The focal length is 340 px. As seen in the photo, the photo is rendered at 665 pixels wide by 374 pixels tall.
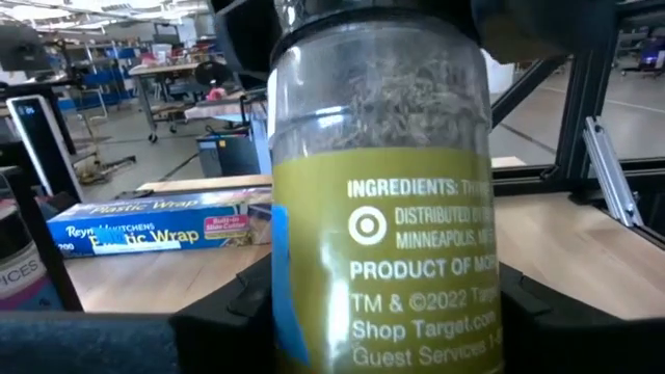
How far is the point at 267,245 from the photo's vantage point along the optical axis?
1.424 ft

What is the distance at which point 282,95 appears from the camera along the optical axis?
0.073 m

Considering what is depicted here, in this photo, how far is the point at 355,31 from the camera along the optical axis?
65mm

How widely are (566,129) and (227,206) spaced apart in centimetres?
48.0

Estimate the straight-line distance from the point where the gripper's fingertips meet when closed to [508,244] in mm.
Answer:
341

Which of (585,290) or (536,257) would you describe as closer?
(585,290)

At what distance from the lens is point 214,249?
43.6 centimetres

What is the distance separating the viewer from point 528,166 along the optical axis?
0.544m

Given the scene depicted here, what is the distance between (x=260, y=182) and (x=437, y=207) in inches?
23.21

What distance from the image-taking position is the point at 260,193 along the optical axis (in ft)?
1.454

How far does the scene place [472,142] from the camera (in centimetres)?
6.7

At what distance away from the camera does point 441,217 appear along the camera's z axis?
61 mm

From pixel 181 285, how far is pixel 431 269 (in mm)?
375

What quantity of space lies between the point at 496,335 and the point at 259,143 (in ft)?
6.937

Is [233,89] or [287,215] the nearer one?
[287,215]

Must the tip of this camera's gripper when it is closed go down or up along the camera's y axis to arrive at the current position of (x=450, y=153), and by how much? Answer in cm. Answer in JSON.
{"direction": "up", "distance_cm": 2.6}

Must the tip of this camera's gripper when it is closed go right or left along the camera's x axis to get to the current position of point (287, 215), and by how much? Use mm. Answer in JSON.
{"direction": "left", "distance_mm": 20}

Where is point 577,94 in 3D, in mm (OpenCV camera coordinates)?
(327, -129, 448)

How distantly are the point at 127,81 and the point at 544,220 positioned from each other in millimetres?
4858

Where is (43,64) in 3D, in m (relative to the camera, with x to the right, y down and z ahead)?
(-2.971, -1.275, 3.391)

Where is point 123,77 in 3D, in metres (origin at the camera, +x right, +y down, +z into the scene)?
(-2.576, -1.371, 4.056)

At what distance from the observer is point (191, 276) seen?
384mm

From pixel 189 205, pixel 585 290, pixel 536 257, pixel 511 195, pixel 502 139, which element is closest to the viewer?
pixel 585 290

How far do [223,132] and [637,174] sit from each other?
219.1 cm

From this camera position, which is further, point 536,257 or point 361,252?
point 536,257

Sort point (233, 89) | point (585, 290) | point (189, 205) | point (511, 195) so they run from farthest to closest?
point (233, 89) → point (511, 195) → point (189, 205) → point (585, 290)

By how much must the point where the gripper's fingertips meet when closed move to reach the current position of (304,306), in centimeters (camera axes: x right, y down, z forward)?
(-1.6, 0.4, -4.4)
